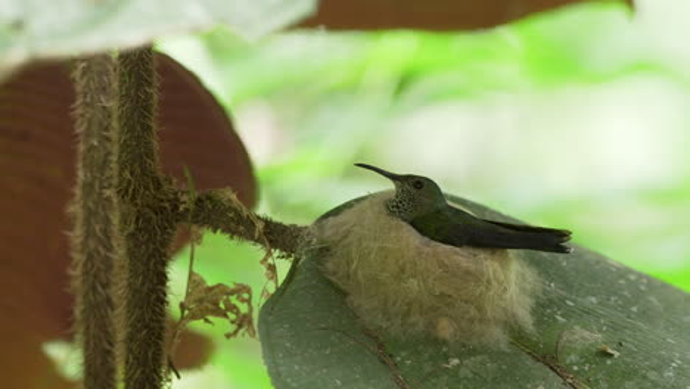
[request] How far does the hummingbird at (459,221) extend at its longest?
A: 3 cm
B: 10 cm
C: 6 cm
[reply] B: 10 cm
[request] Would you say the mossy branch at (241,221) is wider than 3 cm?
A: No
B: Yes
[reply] A: No
